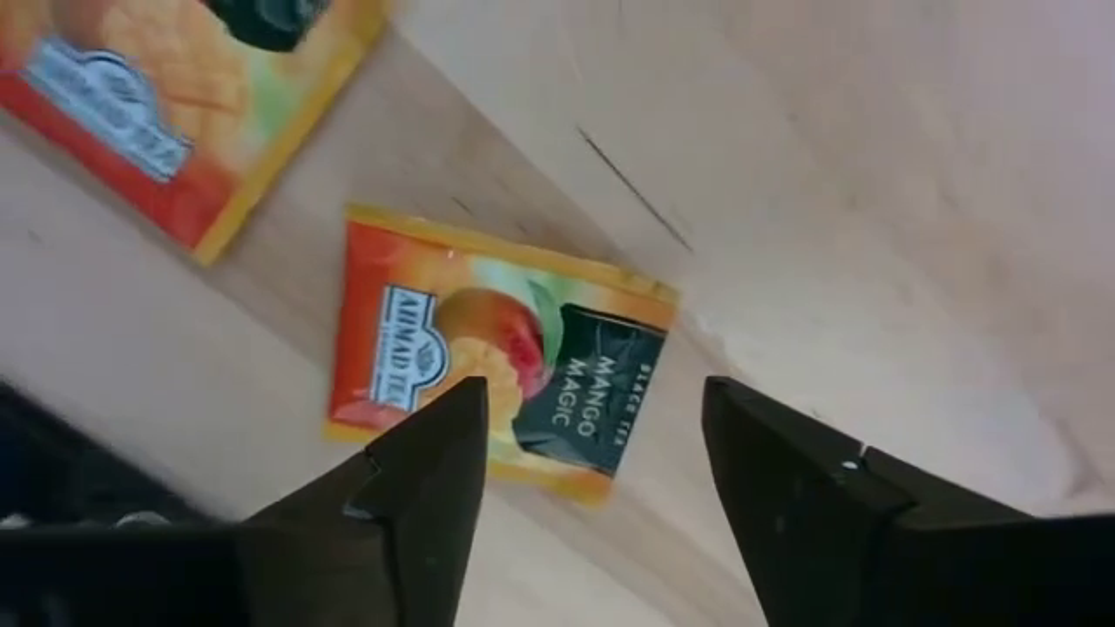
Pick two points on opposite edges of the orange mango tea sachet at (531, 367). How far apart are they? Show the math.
Physical span ~ 7.7 cm
Opposite edges: (340, 318), (645, 396)
Span in the image = sqrt((645 - 340)**2 + (396 - 318)**2) = 315 px
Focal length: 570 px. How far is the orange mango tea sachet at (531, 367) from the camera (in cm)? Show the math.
Distance = focal length * physical span / span in the image = 570 * 7.7 / 315 = 13.9 cm
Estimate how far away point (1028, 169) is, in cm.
11.6
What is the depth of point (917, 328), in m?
0.13
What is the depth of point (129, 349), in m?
0.15
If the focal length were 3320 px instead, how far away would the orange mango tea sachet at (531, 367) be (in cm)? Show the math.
Distance = focal length * physical span / span in the image = 3320 * 7.7 / 315 = 81.2 cm
